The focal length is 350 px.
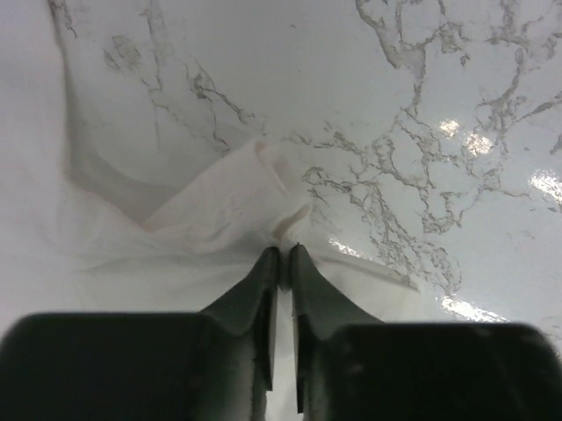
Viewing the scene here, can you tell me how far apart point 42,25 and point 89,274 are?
10.0cm

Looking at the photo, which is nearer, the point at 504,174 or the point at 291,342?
the point at 504,174

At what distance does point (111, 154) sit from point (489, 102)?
15.1 cm

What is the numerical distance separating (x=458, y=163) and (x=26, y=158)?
17.4 centimetres

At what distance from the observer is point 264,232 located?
145 mm

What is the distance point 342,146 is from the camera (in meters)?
0.14

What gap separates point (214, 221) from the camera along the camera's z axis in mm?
143

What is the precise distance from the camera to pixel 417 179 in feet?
0.47

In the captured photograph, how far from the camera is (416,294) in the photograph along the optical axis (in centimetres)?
16.1

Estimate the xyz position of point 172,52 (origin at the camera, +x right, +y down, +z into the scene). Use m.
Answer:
(-0.042, -0.059, 0.125)

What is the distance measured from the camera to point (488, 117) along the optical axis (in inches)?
5.35

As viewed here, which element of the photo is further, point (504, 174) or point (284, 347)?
point (284, 347)

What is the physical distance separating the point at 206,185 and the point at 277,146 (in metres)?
0.03

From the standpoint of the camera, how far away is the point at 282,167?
13.9 cm

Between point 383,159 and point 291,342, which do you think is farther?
point 291,342

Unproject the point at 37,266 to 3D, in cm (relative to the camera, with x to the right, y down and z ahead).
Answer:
(-11.0, 2.4, 15.0)

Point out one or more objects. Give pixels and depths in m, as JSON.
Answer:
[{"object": "white shirt", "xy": [202, 206], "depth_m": 0.142}]

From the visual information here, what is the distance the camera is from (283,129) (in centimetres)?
13.5
